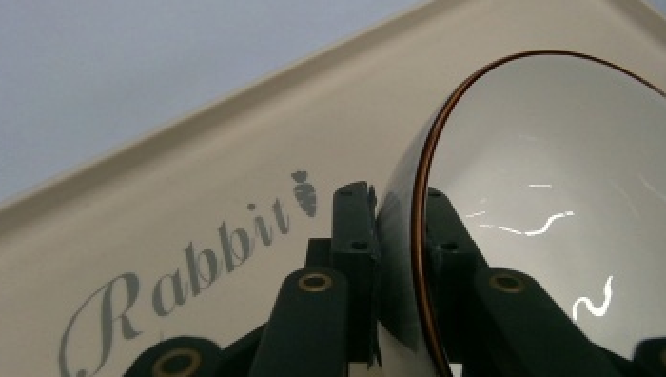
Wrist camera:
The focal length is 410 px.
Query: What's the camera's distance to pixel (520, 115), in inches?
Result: Close to 4.4in.
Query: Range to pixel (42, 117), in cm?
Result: 16.1cm or so.
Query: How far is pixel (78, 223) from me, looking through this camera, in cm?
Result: 14.3cm.
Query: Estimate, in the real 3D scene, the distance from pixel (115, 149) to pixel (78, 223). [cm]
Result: Approximately 2.8cm.
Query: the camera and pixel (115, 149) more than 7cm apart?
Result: yes
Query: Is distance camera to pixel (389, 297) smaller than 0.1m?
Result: yes
